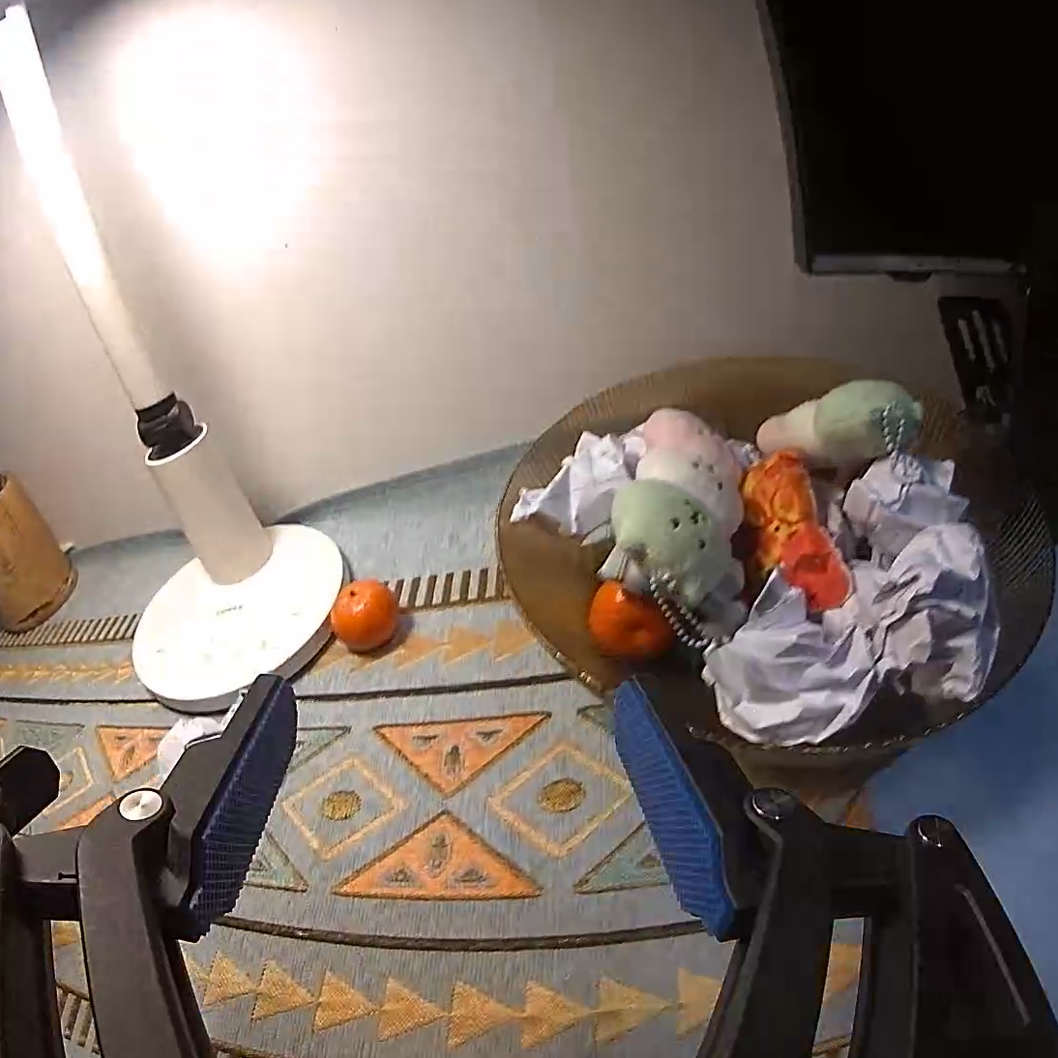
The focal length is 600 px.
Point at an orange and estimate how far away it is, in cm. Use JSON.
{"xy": [366, 611], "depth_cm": 31.4}
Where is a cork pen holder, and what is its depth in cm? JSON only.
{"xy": [6, 545], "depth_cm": 40.1}
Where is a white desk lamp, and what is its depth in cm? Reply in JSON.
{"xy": [242, 611], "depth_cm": 35.6}
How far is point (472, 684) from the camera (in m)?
0.289
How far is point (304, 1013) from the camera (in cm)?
17.1
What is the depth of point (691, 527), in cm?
20.5
